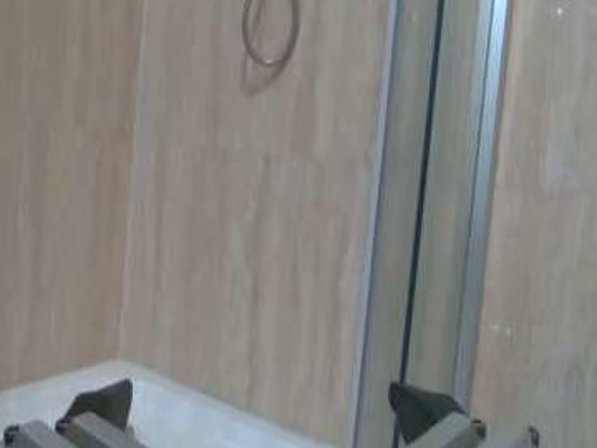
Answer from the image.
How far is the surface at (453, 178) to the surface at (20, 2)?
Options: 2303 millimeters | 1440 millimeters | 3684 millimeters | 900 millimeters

900 millimeters

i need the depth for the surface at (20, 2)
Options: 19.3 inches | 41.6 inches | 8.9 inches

41.6 inches

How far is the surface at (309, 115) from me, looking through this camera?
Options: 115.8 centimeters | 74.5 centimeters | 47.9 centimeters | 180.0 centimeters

115.8 centimeters

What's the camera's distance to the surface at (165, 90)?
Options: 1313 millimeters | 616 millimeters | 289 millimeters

1313 millimeters

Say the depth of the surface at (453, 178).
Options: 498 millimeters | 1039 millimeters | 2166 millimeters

1039 millimeters

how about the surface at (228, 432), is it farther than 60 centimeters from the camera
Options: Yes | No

Yes

